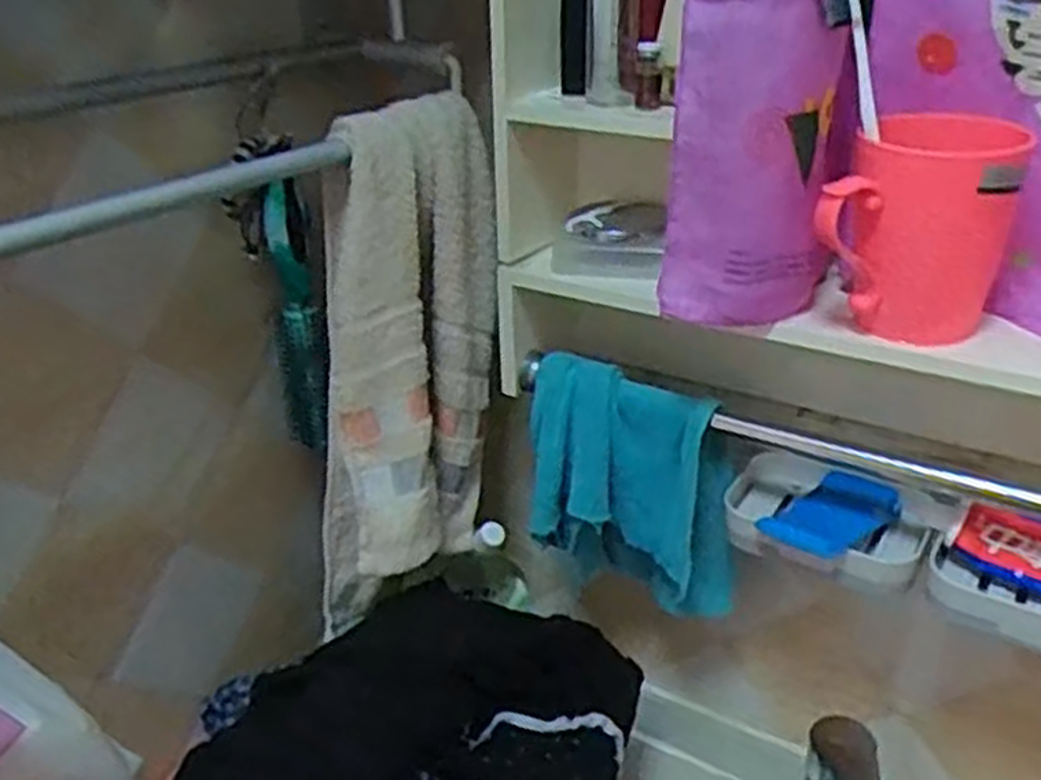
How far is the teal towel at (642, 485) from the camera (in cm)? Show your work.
Endpoints: (547, 353), (725, 613)
Physical size ≈ 22.5 cm
Size in the image = sqrt((725 - 547)^2 + (613 - 353)^2) = 315 px
Focal length ≈ 980 px
Depth = focal length * physical size / size in the image = 980 * 22.5 / 315 = 70.0 cm
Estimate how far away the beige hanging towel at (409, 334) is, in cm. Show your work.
Endpoints: (409, 100), (409, 572)
Physical size ≈ 33.0 cm
Size in the image = 572 - 100 = 472 px
Depth = focal length * physical size / size in the image = 980 * 33.0 / 472 = 68.5 cm
